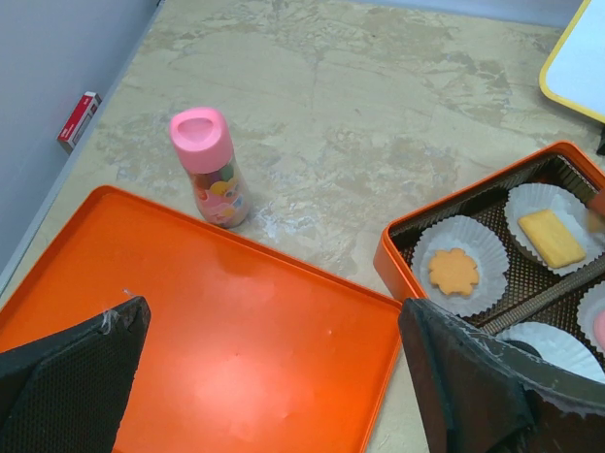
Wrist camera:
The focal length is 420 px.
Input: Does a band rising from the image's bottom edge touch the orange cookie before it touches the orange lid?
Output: No.
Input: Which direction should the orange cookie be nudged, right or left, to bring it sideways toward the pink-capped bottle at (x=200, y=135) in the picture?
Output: Left.
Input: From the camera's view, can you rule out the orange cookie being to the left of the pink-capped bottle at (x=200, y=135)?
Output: Yes.
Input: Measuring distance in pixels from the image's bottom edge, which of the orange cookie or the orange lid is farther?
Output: The orange cookie.
